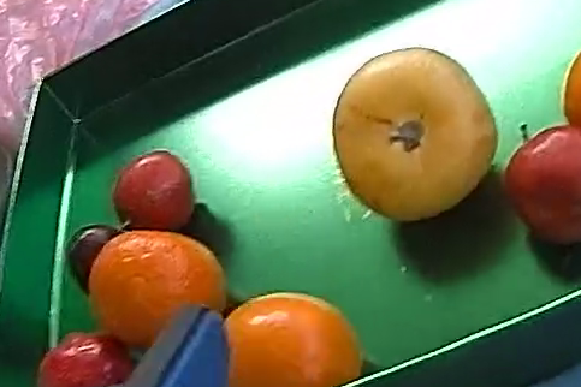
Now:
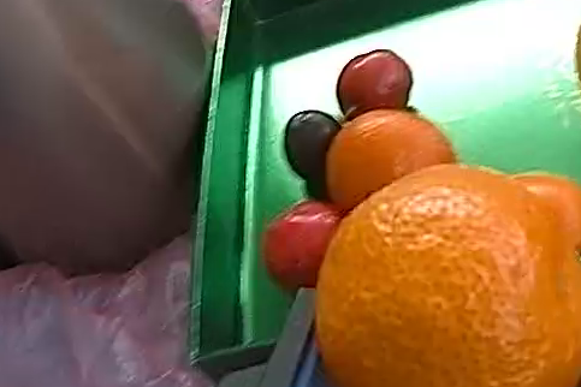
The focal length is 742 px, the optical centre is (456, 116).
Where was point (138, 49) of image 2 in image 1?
out of view
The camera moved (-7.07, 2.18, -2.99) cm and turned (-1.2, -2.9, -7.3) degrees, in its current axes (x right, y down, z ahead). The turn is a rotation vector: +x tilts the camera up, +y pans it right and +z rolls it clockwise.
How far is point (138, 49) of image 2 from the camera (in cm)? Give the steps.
In image 1: out of view, so can't triangulate
Depth by eye ≈ 26.7 cm
